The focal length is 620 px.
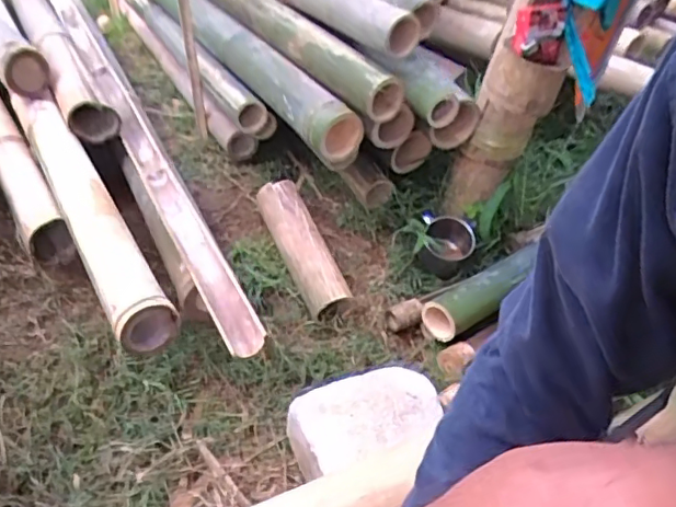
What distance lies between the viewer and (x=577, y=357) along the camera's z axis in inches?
15.56

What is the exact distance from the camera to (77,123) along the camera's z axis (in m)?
0.879

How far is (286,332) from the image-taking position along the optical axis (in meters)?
0.885

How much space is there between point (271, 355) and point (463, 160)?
1.361ft

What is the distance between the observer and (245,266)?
35.35 inches

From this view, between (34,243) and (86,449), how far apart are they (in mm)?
266

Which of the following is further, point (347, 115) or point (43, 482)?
point (347, 115)

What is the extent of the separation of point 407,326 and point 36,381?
1.641 ft

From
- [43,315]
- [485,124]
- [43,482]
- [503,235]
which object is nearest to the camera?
[43,482]

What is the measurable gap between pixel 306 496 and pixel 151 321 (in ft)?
0.720

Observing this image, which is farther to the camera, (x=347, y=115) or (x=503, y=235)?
(x=503, y=235)

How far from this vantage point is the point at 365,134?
0.865 meters

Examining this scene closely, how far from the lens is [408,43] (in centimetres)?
83.3

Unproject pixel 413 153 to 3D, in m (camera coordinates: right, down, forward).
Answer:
(0.118, -0.156, 0.976)

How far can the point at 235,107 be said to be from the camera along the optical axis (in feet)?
3.024

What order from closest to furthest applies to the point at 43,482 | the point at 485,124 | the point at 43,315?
the point at 43,482 < the point at 43,315 < the point at 485,124

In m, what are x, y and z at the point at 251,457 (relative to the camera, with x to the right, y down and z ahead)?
(-0.106, 0.250, 0.754)

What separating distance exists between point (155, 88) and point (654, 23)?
112.8 cm

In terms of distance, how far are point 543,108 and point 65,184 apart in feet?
2.016

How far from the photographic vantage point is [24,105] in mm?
930

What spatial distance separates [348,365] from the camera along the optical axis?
0.858 m

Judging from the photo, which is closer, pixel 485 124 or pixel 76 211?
pixel 76 211

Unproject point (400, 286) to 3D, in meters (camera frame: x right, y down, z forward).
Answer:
(0.094, 0.050, 0.948)
